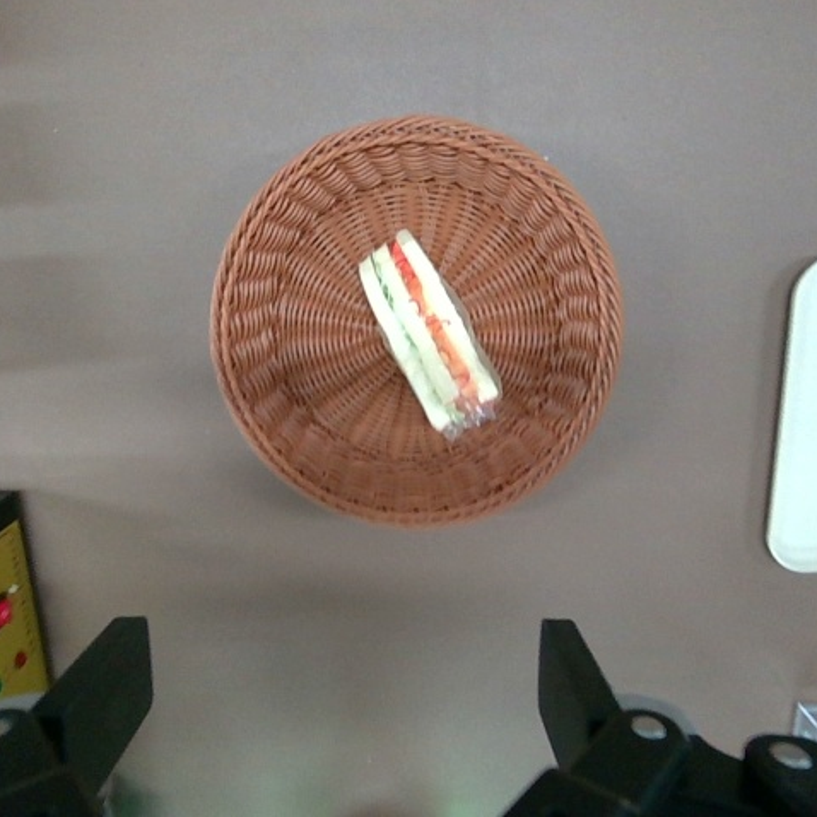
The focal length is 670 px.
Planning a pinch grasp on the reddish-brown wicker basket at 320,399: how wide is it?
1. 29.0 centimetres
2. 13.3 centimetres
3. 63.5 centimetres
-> 1. 29.0 centimetres
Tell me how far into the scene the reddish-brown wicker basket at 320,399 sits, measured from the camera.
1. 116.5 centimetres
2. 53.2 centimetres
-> 2. 53.2 centimetres
